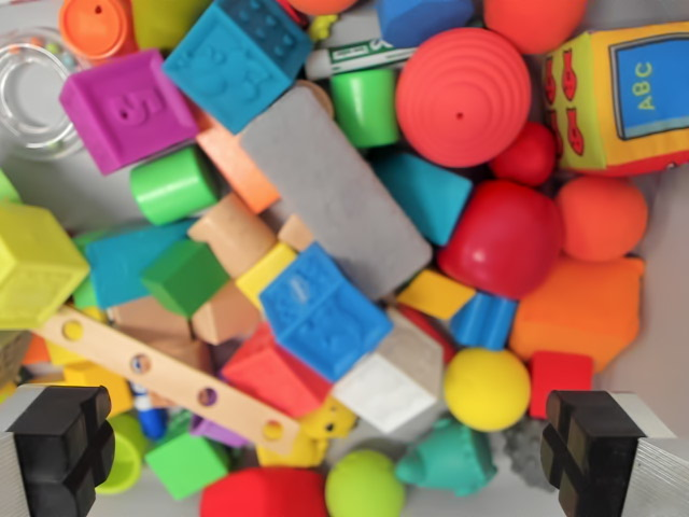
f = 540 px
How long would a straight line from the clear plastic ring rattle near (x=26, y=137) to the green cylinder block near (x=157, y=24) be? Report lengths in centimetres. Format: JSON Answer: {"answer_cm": 13.5}
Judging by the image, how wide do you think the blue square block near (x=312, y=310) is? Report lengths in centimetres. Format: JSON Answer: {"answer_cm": 7.2}
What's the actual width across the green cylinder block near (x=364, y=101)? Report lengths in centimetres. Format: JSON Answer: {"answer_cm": 3.6}
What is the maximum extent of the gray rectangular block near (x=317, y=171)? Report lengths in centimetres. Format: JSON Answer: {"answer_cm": 13.0}
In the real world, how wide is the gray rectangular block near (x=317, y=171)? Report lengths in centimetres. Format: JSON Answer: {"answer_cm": 5.1}
